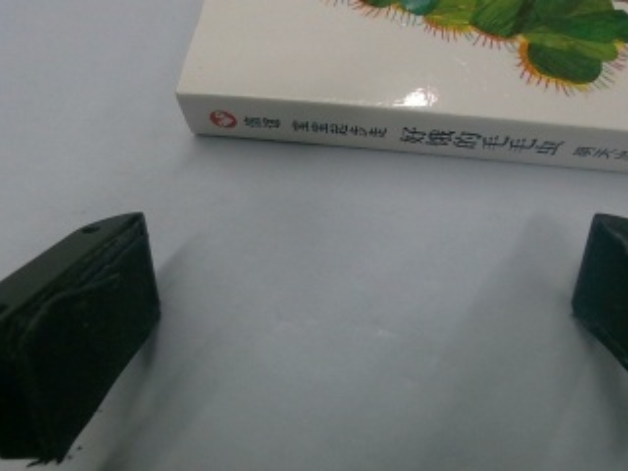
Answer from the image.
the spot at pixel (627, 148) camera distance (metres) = 0.096
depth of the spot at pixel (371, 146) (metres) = 0.108
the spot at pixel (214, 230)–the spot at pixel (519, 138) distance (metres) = 0.076
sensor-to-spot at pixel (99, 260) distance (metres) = 0.069
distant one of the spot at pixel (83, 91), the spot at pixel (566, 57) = spot at pixel (83, 91)
